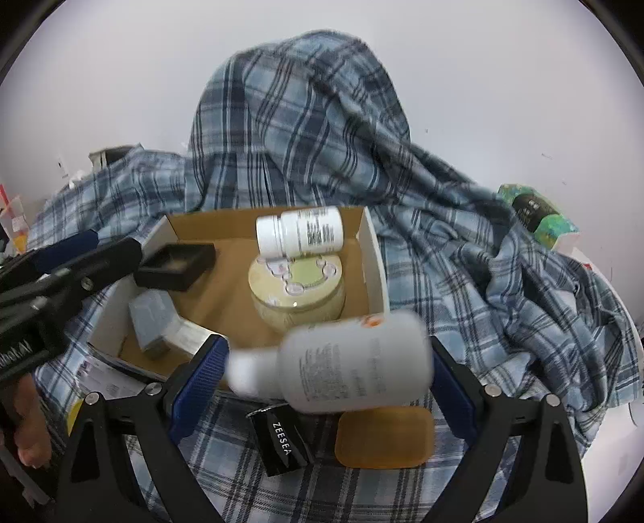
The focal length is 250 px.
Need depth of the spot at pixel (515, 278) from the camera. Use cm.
17.7 centimeters.
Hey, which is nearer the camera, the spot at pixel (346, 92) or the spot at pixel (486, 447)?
The spot at pixel (486, 447).
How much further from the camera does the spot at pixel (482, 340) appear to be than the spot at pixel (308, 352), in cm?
8.3 centimeters.
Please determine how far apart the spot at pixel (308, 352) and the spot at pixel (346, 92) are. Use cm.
23.0 centimeters.
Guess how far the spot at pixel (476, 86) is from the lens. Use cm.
24.4 centimeters.
